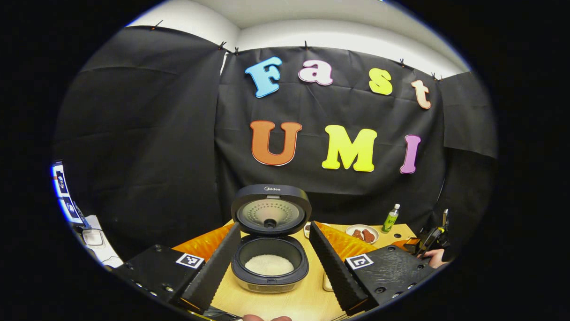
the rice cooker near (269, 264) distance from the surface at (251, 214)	9.3 in
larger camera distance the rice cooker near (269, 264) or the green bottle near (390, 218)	The green bottle
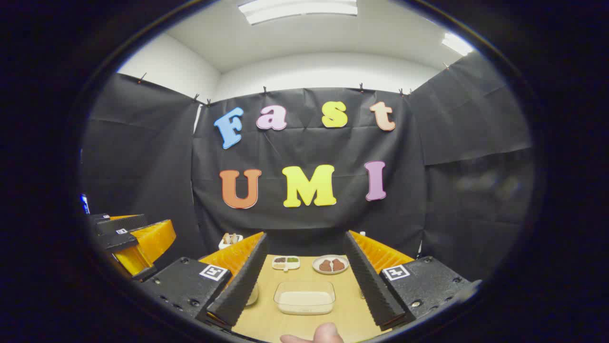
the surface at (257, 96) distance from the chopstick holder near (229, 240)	47.2 in
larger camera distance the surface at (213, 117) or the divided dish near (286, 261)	The surface at (213, 117)
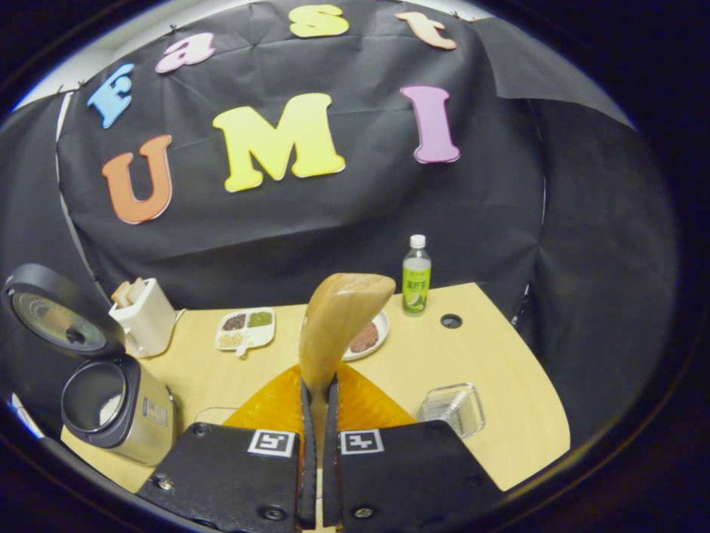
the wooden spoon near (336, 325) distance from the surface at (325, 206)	24.7 in
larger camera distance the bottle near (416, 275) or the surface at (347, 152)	The surface at (347, 152)
